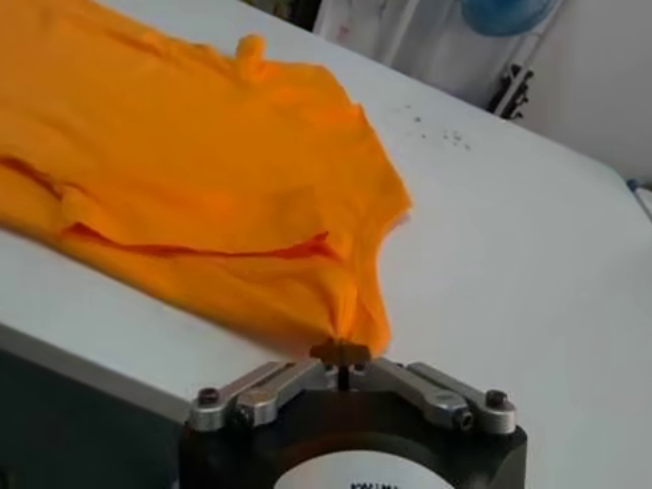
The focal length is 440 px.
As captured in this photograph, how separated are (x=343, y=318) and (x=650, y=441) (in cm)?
21.9

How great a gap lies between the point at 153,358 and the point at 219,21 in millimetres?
498

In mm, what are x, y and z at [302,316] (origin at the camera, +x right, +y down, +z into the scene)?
(-15, 44, 263)

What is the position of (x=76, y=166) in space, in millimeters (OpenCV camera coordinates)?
(-165, -51, 282)

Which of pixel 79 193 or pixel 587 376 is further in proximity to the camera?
pixel 587 376

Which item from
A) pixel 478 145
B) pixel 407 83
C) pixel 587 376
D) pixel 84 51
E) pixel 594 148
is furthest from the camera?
pixel 594 148

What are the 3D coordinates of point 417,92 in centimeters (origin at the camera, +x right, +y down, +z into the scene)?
(13.1, -21.8, 62.6)

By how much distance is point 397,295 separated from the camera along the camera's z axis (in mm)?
304

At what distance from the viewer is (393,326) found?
11.09 inches

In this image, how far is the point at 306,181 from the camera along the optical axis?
0.36m

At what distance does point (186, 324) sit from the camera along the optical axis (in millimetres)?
230

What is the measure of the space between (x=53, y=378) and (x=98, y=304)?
0.04 m

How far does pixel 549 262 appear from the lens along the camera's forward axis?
40.8cm

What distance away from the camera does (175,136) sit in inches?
13.69

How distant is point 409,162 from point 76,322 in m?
0.35

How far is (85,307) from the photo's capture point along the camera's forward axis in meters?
0.22

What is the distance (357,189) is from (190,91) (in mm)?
184

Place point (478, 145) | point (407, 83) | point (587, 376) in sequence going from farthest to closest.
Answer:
1. point (407, 83)
2. point (478, 145)
3. point (587, 376)

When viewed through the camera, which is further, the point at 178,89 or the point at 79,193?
the point at 178,89

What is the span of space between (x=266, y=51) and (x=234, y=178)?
283mm

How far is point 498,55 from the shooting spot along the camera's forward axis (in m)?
1.80

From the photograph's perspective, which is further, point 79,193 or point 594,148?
point 594,148

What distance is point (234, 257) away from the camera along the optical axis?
273 mm
